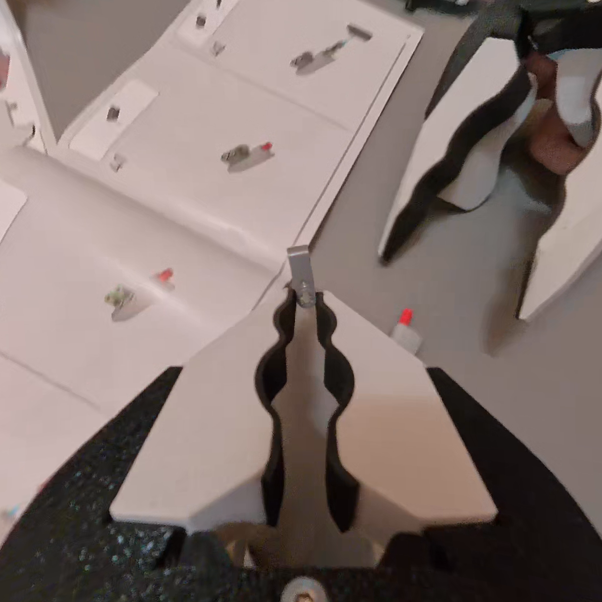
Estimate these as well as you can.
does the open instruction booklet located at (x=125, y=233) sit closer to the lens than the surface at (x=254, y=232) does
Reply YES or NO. YES
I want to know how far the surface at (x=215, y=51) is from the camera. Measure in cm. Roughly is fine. That's 23cm.
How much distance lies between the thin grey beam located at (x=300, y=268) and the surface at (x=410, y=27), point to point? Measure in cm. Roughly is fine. I'd say 21cm.
